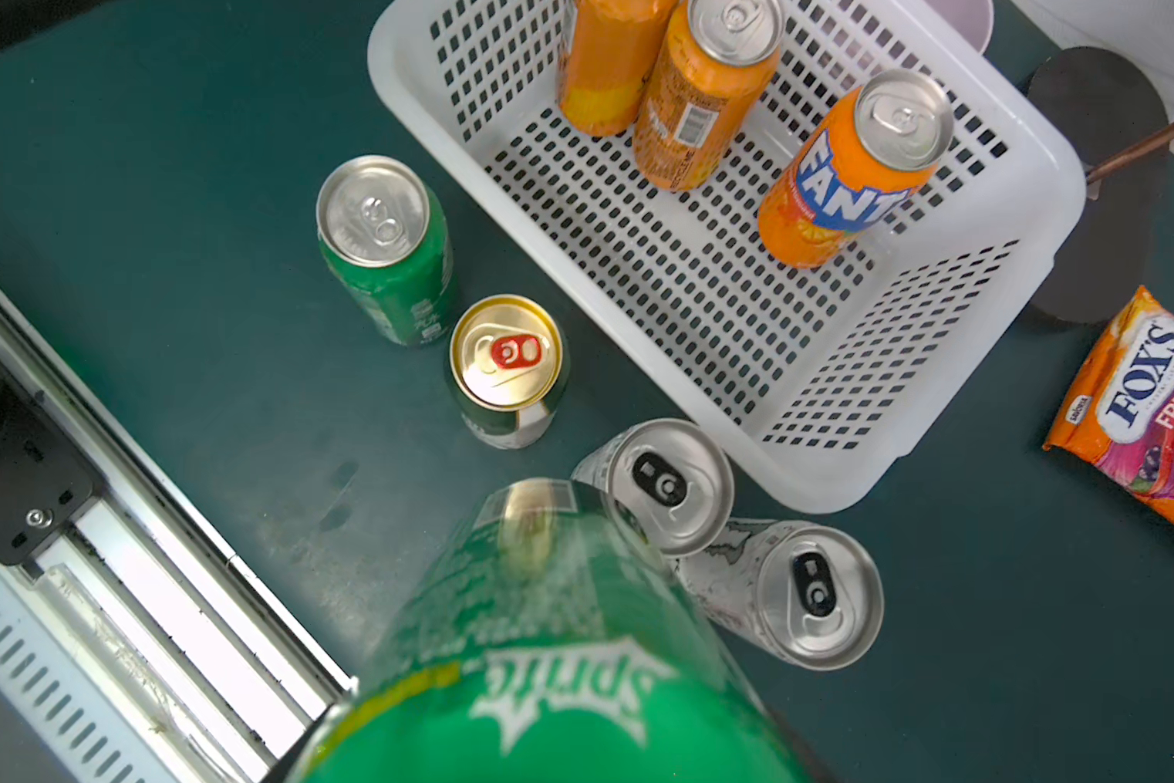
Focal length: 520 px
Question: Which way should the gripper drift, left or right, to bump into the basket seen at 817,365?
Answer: Right.

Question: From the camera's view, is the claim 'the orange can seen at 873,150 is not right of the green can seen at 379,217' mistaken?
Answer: Yes.

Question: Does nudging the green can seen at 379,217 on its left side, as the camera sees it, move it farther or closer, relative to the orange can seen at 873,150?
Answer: Closer.

